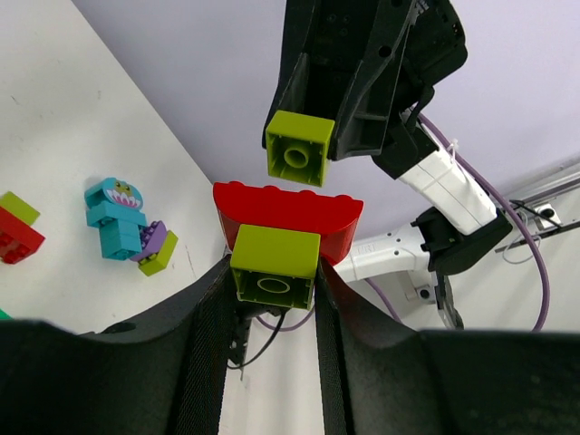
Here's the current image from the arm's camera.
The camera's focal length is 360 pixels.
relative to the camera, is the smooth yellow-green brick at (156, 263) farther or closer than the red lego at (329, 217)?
farther
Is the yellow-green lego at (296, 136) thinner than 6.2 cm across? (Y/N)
Y
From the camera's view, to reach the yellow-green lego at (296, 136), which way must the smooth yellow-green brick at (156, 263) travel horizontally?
right
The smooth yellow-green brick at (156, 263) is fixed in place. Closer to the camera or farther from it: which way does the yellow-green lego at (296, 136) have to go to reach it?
farther
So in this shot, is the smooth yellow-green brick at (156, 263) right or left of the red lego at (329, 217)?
left
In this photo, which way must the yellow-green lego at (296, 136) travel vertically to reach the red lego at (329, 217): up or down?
down
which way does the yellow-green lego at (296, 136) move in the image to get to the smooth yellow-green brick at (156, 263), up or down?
down
